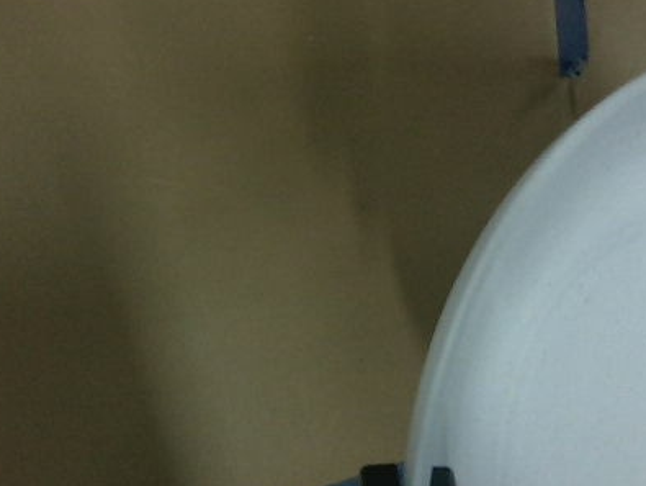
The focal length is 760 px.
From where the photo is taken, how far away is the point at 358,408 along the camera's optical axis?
0.754 ft

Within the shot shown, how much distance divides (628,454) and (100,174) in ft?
0.507

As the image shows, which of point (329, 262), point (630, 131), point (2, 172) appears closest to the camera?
point (630, 131)

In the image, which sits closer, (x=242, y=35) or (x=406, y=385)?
(x=242, y=35)

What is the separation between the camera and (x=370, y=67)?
0.208 meters

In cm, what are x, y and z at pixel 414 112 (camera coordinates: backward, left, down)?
(-21.3, -2.6, -3.7)

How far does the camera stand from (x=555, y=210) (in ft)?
0.557

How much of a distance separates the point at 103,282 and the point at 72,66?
5.6cm

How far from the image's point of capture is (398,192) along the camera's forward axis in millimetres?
217

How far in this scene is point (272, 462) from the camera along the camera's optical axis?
0.228 metres

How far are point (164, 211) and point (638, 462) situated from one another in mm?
141

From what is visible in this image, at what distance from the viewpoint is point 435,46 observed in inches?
8.30

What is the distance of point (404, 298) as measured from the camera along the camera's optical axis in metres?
0.225

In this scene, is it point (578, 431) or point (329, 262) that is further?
point (329, 262)

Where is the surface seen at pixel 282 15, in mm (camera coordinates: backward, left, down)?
(-200, 11, -60)

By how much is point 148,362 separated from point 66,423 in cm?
2.8

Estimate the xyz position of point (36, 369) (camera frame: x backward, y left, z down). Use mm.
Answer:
(-207, 77, 34)

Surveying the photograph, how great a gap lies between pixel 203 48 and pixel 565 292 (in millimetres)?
110

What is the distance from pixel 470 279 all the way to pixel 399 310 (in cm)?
6.5

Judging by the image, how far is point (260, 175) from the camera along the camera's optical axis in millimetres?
208

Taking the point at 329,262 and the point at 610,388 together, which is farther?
the point at 329,262

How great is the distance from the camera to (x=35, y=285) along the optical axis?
0.661 feet

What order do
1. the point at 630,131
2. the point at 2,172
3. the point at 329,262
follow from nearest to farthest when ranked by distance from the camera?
the point at 630,131
the point at 2,172
the point at 329,262
